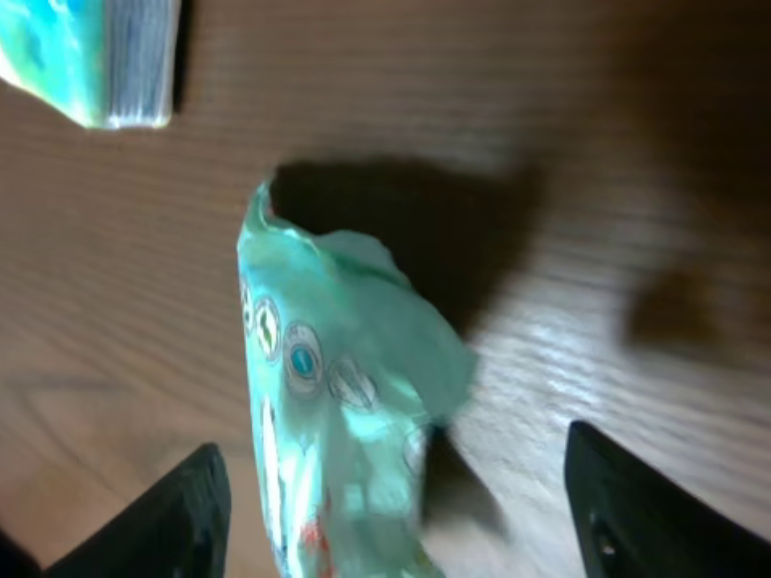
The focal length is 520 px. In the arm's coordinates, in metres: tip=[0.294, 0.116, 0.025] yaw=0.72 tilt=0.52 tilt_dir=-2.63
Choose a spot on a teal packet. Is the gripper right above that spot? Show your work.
Teal packet: at (358, 358)
Spot straight below the gripper: (461, 383)
Offset right in the picture: about -0.011 m
Offset up in the picture: about 0.018 m
Picture right, in the arm's axes = (cos(yaw), sin(yaw)) = (cos(0.72), sin(0.72)) = (0.752, 0.659)
Picture up, in the arm's axes = (-sin(yaw), cos(yaw)) = (-0.659, 0.752)
Move = offset right * picture right + offset up * picture up = -0.011 * (0.752, 0.659) + 0.018 * (-0.659, 0.752) = (-0.020, 0.006) m
New position = tip + move = (0.294, 0.116) + (-0.020, 0.006) = (0.274, 0.122) m
Distance to move = sqrt((-0.020)^2 + 0.006^2) = 0.021 m
Lined up (within 0.02 m)? 0.021 >= 0.02, so no
